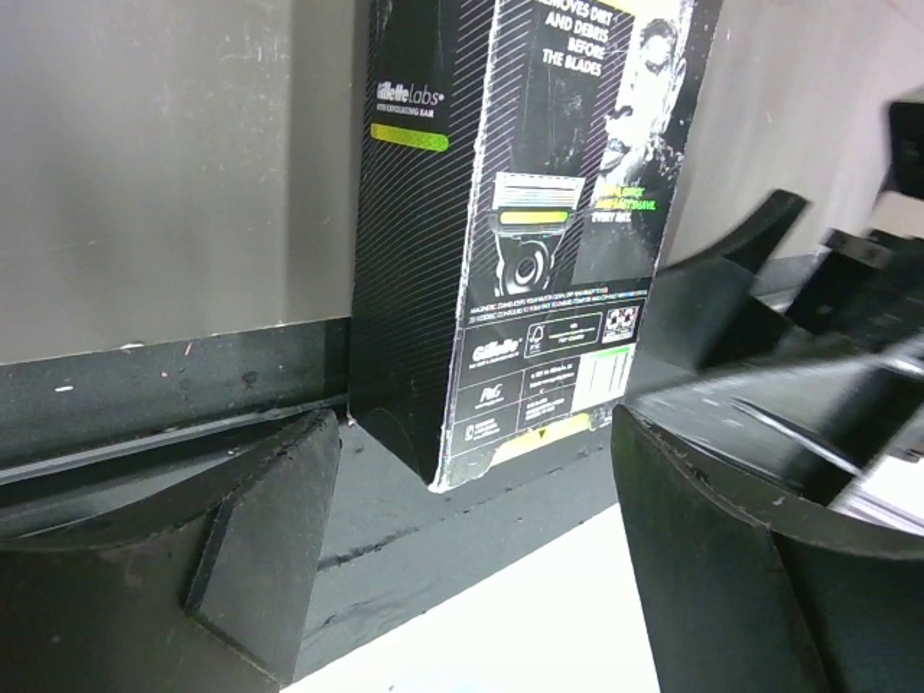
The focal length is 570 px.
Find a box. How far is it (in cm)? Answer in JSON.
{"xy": [524, 137], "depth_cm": 14.0}
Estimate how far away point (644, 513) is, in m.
0.118
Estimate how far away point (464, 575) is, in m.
0.279
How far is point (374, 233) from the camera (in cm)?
16.8
